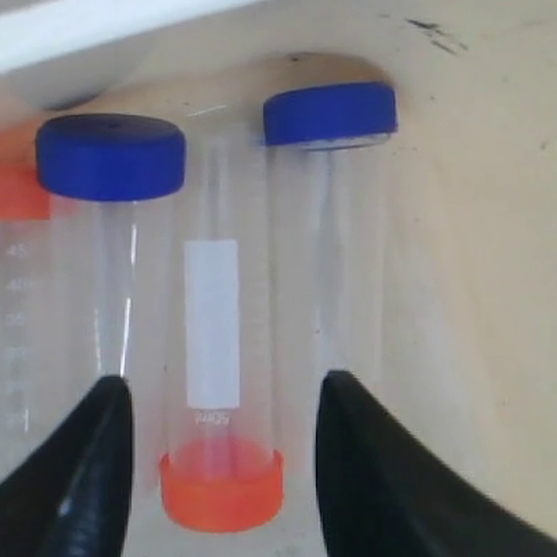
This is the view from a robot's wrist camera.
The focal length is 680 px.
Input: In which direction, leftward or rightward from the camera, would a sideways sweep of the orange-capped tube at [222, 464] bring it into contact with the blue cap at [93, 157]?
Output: Leftward
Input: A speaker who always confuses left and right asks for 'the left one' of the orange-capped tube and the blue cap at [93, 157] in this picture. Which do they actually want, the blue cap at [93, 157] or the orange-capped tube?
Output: The orange-capped tube
